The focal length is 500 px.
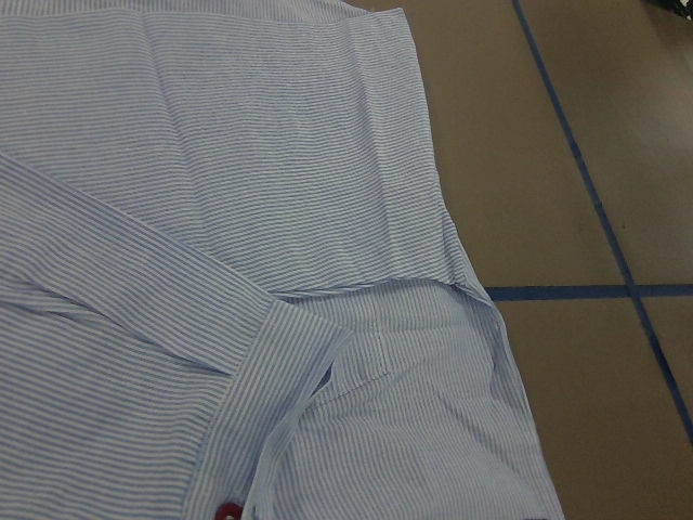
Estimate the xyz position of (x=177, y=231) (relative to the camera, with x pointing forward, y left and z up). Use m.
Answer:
(0.251, 0.085, 0.016)

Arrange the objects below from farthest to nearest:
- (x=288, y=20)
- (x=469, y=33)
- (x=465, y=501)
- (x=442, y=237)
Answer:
1. (x=469, y=33)
2. (x=288, y=20)
3. (x=442, y=237)
4. (x=465, y=501)

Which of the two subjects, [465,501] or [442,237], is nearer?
[465,501]

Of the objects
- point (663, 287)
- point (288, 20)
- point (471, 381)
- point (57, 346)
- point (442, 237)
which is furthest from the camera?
point (663, 287)

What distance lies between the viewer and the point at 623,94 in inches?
20.26

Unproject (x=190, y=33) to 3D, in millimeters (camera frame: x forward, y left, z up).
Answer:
(313, 98, 143)

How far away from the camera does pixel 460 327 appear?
0.30 m

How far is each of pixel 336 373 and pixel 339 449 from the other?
3.6cm

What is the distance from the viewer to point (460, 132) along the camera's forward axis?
382 mm

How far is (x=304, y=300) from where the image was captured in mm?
266

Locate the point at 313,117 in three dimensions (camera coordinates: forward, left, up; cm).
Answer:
(32.8, 2.2, 9.5)

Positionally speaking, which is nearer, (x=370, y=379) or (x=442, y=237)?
(x=370, y=379)

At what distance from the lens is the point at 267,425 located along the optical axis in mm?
218

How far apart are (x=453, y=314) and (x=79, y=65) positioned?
0.820ft

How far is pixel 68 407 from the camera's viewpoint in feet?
0.65

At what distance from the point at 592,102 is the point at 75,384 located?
49.0cm

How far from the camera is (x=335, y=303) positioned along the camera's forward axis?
10.71 inches

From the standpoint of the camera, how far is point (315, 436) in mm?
239

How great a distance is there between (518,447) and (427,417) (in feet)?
0.19

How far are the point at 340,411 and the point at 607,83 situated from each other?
0.45 metres

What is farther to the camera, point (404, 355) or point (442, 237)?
point (442, 237)

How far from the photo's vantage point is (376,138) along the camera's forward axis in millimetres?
337

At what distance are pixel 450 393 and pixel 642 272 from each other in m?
0.23
